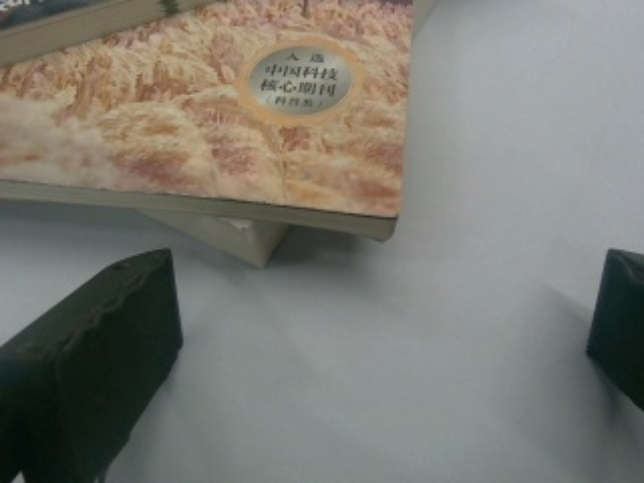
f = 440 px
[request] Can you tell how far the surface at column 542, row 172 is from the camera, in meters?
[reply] 0.117 metres
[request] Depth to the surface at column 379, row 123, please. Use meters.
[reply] 0.095 metres
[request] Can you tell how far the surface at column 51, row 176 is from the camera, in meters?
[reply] 0.093 metres
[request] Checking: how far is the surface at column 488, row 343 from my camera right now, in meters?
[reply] 0.095 metres
